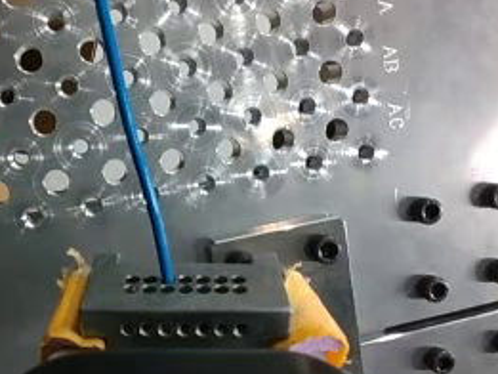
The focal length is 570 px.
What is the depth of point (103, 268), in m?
0.121
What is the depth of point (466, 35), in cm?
20.8
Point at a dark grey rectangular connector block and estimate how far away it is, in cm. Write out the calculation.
Location: (222, 308)
Edge pixels: (84, 301), (287, 301)
Span in the image = 287 − 84 = 203 px
Physical span ≈ 3.9 cm
Depth = focal length × physical span / span in the image = 570 × 3.9 / 203 = 11.0 cm
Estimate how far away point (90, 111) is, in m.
0.190
